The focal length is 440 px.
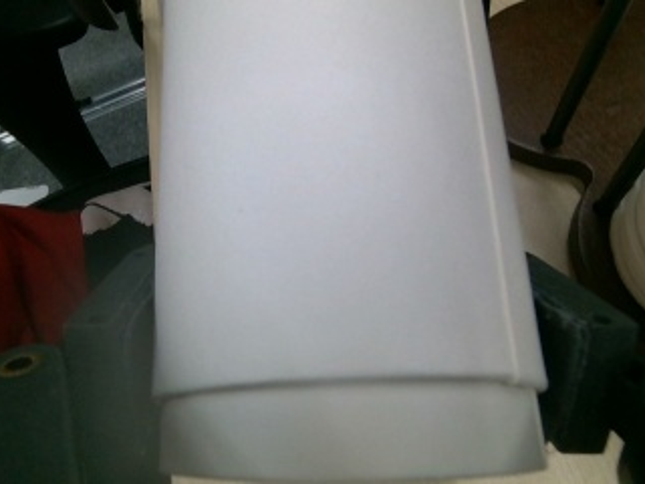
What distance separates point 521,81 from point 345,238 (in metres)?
0.197

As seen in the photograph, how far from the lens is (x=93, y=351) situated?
59 millimetres

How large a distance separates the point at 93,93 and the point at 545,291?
5.177ft

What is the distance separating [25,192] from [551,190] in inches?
42.97

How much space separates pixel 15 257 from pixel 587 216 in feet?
1.157

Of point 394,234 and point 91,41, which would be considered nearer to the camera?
point 394,234

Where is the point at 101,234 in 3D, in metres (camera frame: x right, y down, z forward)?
(-0.169, -0.005, 0.322)

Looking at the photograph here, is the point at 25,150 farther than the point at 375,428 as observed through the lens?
Yes

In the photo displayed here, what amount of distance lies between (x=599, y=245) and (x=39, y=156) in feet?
1.717

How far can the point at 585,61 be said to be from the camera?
0.159 m

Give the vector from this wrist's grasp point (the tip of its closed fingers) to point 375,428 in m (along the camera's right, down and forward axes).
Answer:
(0.007, 0.016, -0.059)

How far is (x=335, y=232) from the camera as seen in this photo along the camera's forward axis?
0.193 feet

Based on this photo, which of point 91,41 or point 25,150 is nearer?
point 25,150

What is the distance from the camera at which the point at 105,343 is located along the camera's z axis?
5.9 centimetres

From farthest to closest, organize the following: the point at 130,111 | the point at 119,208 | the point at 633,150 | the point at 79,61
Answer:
the point at 79,61
the point at 130,111
the point at 119,208
the point at 633,150

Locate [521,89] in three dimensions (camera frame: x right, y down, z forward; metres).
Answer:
(0.093, -0.072, 0.214)

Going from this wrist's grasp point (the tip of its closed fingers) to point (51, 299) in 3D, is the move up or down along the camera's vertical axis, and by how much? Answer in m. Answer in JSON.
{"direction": "down", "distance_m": 0.033}

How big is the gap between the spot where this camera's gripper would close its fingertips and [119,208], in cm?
29.1

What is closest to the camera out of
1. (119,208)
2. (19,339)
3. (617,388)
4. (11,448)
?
(11,448)

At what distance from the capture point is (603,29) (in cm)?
14.7

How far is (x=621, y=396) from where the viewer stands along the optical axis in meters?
0.070

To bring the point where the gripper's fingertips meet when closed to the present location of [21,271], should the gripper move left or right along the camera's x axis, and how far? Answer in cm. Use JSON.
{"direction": "left", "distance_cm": 21.6}

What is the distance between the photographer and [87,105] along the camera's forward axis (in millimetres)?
1339

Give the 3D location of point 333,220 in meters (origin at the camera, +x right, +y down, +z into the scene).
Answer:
(0.001, -0.003, 0.059)

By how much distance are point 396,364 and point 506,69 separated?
208mm

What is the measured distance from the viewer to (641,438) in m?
0.066

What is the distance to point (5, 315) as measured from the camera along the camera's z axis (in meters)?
0.248
